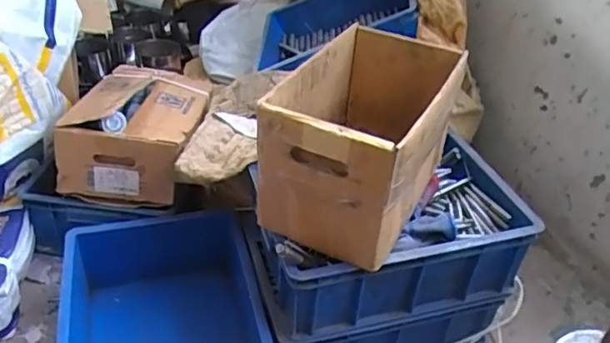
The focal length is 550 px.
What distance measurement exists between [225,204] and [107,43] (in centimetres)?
74.0

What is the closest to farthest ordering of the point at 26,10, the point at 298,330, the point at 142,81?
the point at 298,330 → the point at 26,10 → the point at 142,81

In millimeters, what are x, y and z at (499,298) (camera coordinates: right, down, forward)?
(317, 207, 895)

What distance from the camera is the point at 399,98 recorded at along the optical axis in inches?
36.58

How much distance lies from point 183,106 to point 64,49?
0.25 metres

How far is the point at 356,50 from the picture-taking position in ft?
2.89

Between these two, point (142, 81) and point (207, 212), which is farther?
point (142, 81)

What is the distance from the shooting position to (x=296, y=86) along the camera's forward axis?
749 millimetres

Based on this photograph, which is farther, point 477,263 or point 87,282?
point 87,282

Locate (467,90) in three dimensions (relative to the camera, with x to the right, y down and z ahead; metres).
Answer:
(0.370, -0.185, 1.254)

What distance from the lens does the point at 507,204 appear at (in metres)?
0.89

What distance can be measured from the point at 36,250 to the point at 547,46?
44.70 inches

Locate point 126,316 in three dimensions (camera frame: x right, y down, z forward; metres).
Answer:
(-0.306, 0.249, 0.941)

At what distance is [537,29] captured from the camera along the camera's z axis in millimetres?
1202

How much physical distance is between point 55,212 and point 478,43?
3.457 ft

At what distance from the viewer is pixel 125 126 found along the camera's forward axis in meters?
0.97

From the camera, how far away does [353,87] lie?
0.94 metres

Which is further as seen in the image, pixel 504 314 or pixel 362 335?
pixel 504 314

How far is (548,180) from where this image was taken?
126.0 cm

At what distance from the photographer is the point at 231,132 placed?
964 millimetres

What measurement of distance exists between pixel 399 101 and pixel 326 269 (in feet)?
1.15

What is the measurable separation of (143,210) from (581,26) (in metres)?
0.93

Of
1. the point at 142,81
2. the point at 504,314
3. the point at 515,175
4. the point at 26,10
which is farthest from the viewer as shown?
the point at 515,175
